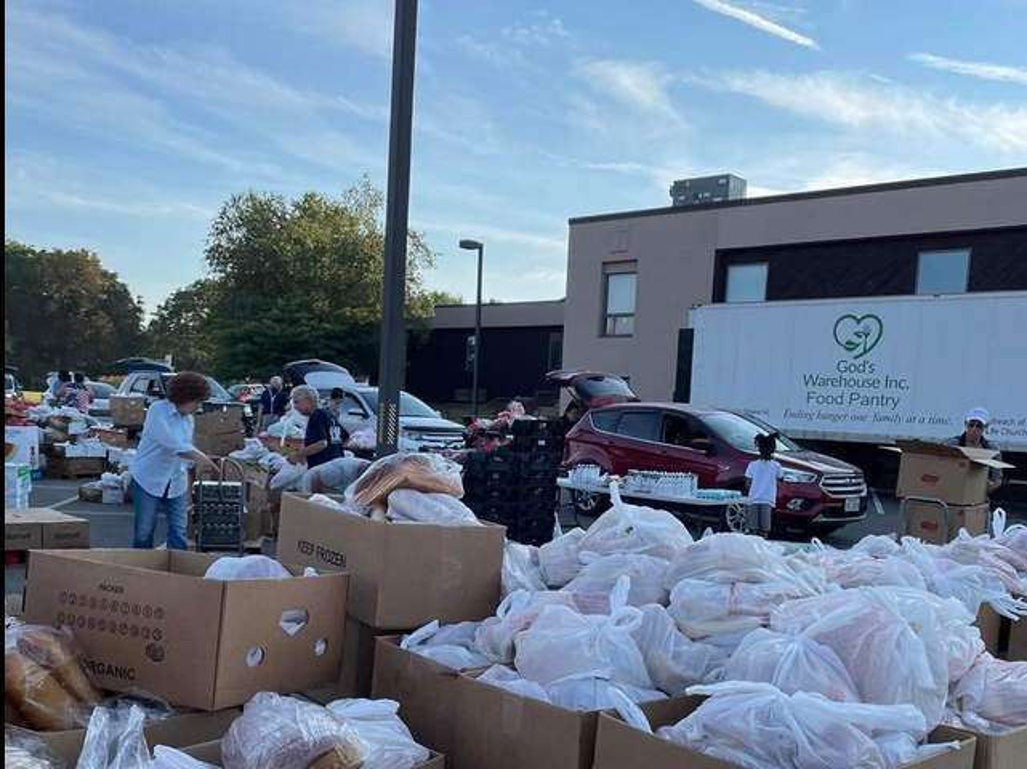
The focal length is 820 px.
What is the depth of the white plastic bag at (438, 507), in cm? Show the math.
Edge pixels: (386, 512), (479, 520)
Physical span ≈ 37.1 cm
Span in the image = √((479 - 386)² + (520 - 512)²) = 93 px
Depth = focal length × physical span / span in the image = 820 × 37.1 / 93 = 327.1 cm
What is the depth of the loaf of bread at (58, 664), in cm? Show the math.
Edge pixels: (21, 626), (100, 698)
Physical span ≈ 30.6 cm
Span in the image = √((100 - 21)² + (698 - 626)²) = 107 px
Depth = focal length × physical span / span in the image = 820 × 30.6 / 107 = 234.5 cm
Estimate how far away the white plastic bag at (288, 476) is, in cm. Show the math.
Edge pixels: (269, 488), (305, 465)
Physical span ≈ 41.3 cm
Span in the image = √((305 - 269)² + (488 - 465)²) = 43 px
Depth = focal length × physical span / span in the image = 820 × 41.3 / 43 = 787.6 cm
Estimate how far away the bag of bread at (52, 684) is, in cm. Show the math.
Edge pixels: (51, 628), (51, 731)
Physical span ≈ 28.5 cm
Span in the image = 731 - 628 = 103 px
Depth = focal length × physical span / span in the image = 820 × 28.5 / 103 = 226.9 cm
